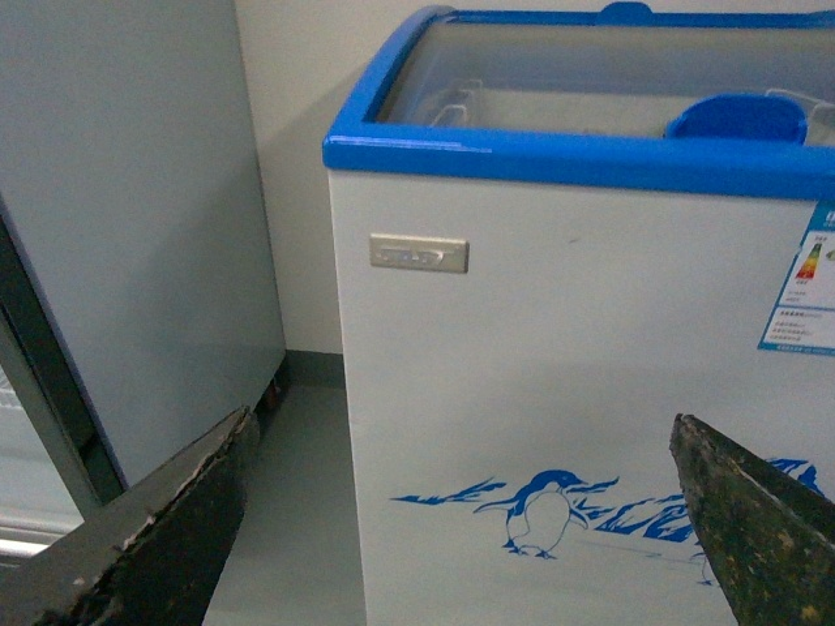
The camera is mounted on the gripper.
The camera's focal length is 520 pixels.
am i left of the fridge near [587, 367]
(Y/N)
Y

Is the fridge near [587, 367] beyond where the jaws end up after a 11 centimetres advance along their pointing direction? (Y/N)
Y

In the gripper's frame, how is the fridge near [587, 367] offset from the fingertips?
right by 12.2 centimetres, down by 16.0 centimetres, forward by 24.8 centimetres

